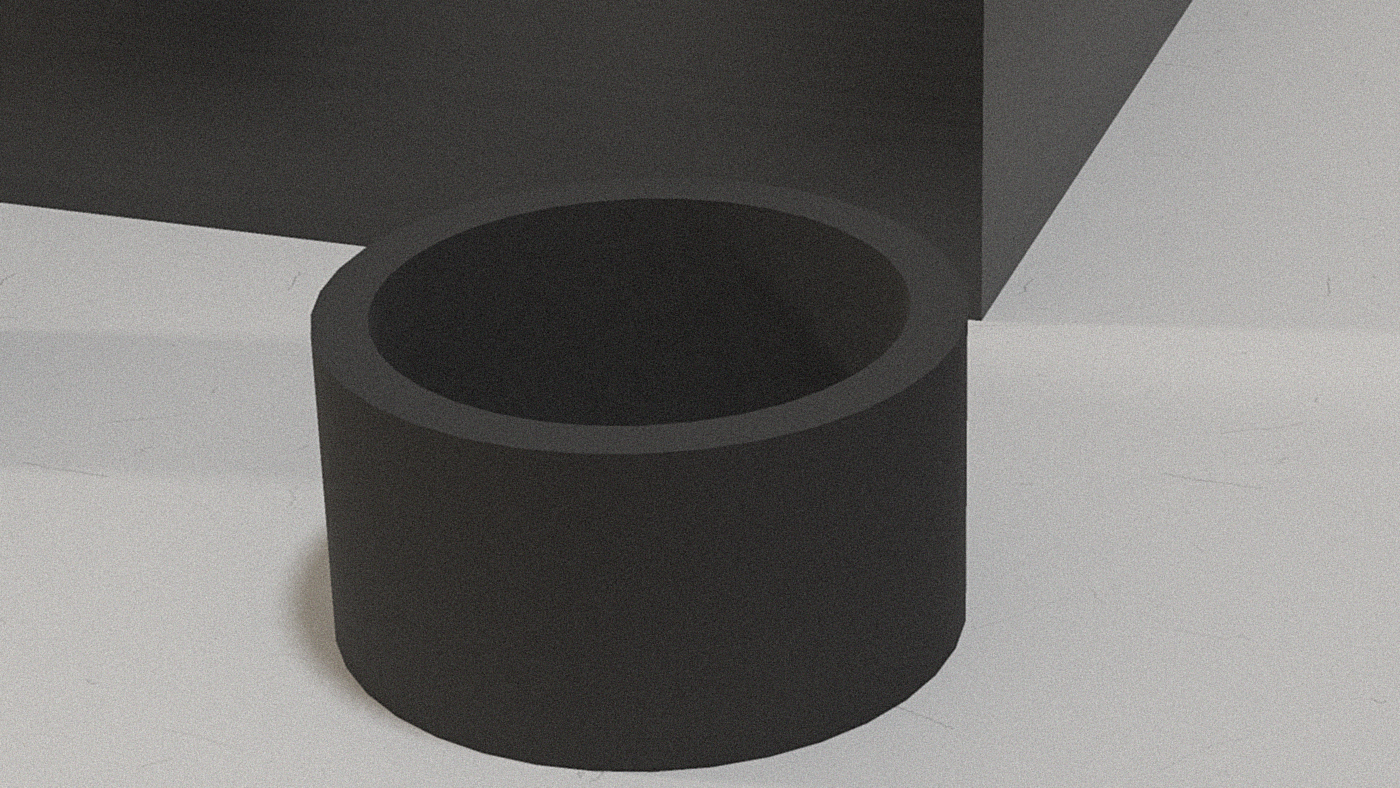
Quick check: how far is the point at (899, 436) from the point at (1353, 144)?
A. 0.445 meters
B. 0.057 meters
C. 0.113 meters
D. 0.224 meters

D

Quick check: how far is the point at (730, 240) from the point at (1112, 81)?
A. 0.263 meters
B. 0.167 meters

B

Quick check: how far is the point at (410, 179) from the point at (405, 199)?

0.004 meters

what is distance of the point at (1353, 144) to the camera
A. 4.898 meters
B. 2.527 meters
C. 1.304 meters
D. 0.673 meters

D

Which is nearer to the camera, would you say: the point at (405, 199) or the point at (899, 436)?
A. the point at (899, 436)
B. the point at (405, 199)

A

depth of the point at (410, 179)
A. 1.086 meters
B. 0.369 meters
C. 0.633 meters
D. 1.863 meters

C

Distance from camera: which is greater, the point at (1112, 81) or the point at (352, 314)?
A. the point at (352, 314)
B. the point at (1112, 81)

B

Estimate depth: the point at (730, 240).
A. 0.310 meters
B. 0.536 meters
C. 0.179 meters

B

